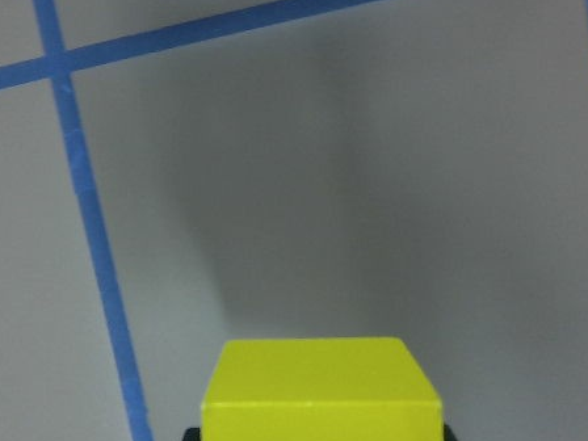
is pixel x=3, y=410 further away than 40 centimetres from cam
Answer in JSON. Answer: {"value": false}
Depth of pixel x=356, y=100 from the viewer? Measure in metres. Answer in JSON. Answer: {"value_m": 0.276}
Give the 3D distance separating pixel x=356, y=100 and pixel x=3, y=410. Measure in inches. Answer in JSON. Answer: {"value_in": 8.7}
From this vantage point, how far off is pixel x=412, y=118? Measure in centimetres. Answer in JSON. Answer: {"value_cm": 27.7}
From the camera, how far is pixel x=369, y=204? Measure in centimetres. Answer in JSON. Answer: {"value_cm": 27.9}
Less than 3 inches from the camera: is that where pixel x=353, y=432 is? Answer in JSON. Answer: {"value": false}
